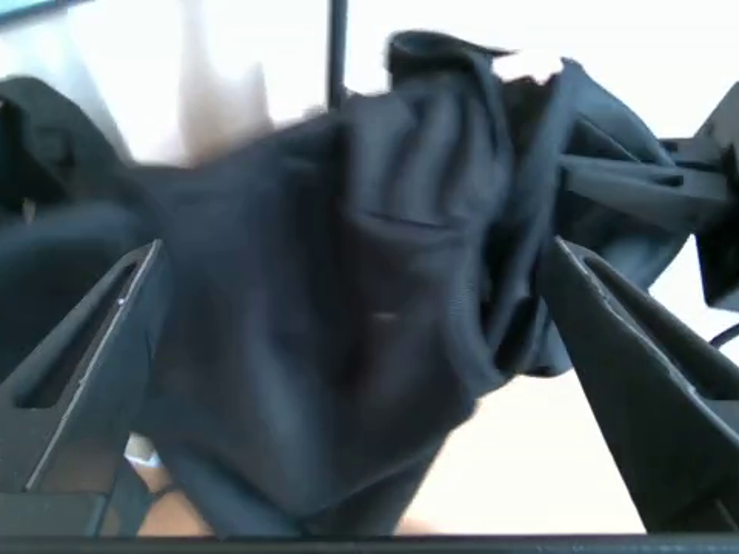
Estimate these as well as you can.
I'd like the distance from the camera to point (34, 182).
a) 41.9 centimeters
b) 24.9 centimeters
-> a) 41.9 centimeters
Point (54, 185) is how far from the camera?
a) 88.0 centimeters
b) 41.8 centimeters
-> b) 41.8 centimeters
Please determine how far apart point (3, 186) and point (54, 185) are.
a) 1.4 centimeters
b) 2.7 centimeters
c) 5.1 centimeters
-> c) 5.1 centimeters
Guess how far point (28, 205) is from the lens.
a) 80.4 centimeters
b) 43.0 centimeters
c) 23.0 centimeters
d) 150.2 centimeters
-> b) 43.0 centimeters
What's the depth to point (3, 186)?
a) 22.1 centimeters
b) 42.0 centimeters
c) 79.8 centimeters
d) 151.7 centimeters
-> b) 42.0 centimeters
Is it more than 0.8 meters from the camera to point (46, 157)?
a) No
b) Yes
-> a) No
